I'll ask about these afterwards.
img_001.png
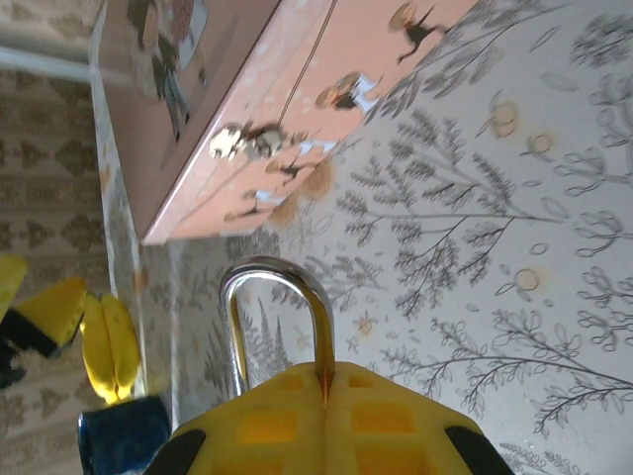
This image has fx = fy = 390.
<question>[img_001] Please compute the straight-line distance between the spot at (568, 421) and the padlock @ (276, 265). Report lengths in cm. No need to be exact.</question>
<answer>Estimated: 14 centimetres.</answer>
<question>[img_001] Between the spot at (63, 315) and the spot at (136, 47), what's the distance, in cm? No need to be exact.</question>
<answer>About 26 centimetres apart.</answer>
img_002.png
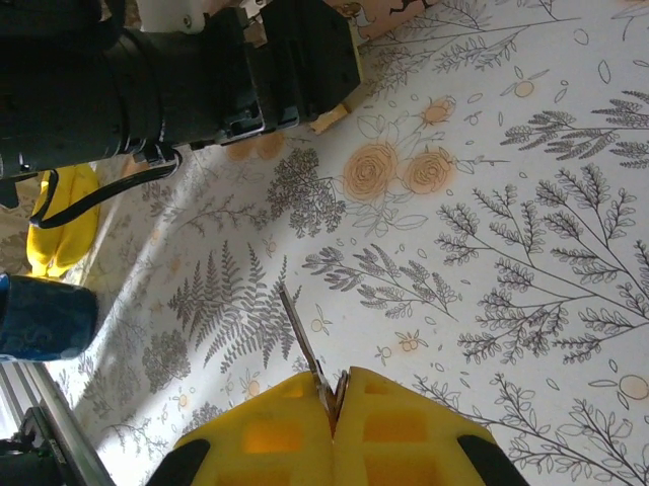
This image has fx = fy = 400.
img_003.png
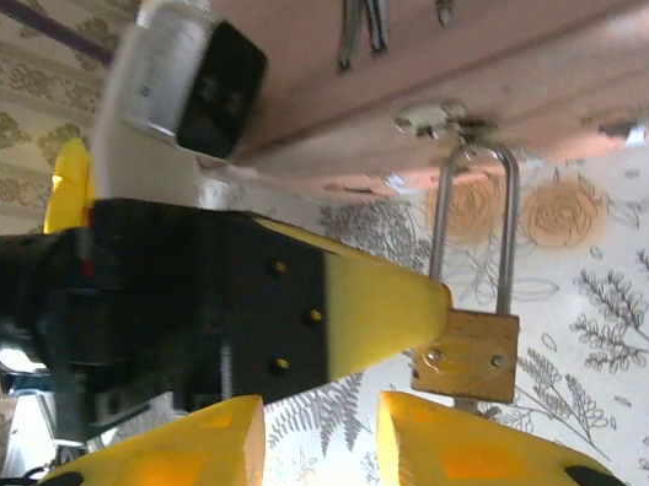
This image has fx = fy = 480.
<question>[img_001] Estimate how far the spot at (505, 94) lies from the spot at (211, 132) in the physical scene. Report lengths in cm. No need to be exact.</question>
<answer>Approximately 13 centimetres.</answer>
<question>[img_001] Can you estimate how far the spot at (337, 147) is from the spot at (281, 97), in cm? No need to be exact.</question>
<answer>~7 centimetres</answer>
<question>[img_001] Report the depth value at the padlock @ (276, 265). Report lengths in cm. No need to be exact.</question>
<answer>It's about 8 centimetres away.</answer>
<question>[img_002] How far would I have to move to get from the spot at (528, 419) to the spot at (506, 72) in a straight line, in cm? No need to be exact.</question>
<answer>Estimated: 18 centimetres.</answer>
